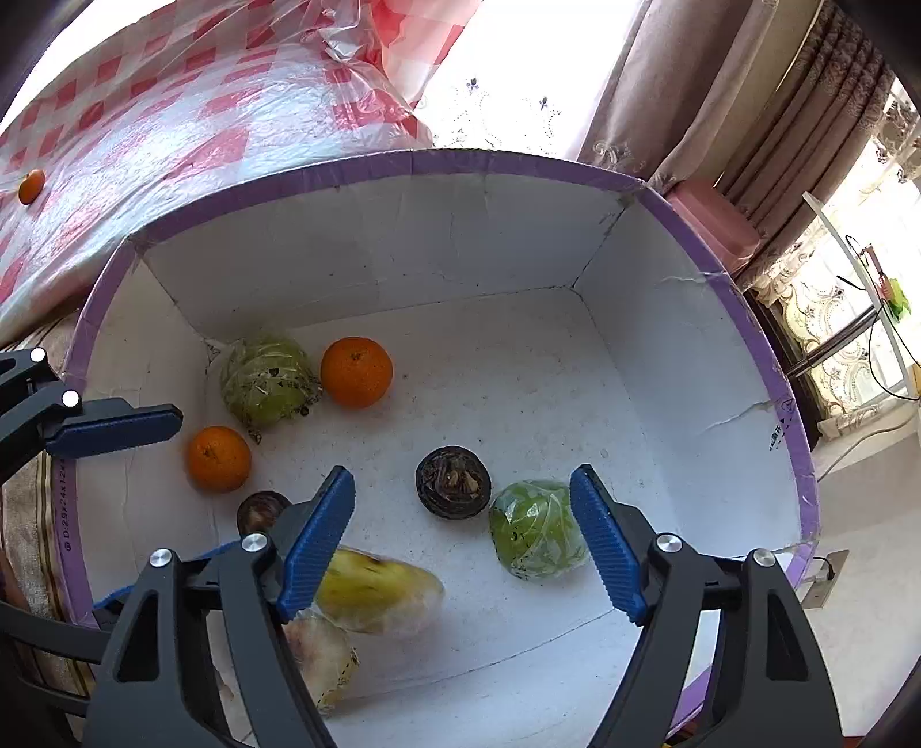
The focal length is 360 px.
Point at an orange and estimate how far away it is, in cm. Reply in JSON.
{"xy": [356, 370], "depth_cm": 18.4}
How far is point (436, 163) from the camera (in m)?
0.155
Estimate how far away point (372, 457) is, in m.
0.196
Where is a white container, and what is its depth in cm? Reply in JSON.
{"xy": [554, 323], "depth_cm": 25.7}
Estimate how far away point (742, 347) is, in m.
0.153
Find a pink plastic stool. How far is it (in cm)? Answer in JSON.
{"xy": [718, 221], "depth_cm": 66.8}
